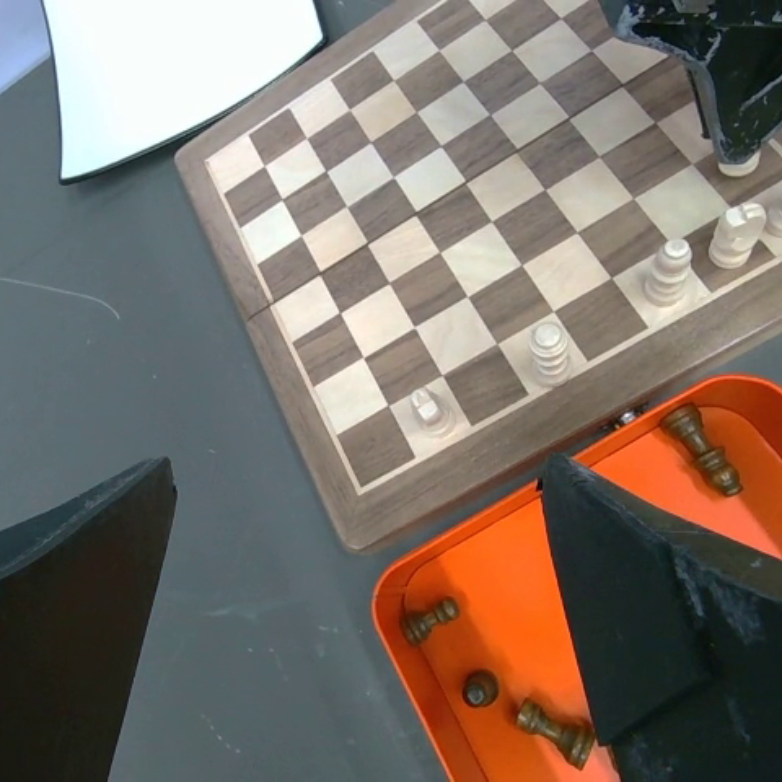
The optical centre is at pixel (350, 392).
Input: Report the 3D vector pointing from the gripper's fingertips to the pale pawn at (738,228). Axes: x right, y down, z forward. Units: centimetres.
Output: [15.6, -8.5, 10.5]
